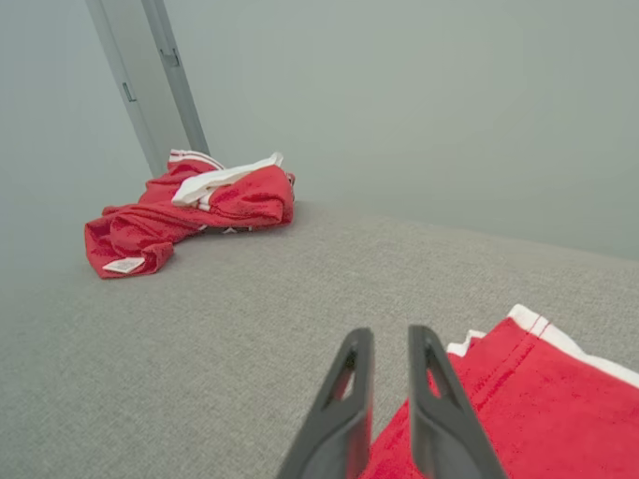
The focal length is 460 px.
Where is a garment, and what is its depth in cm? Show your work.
Location: (246, 201)
Edge pixels: (85, 239), (281, 169)
Span in pixels = sqrt((281 - 85)^2 + (239 - 169)^2) = 208 px
True span: about 19.4 cm
Distance = focal length * true span / span in pixels = 460 * 19.4 / 208 = 42.9 cm
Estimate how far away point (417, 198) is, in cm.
67.1
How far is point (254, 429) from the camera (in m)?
0.238
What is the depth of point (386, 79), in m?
0.614
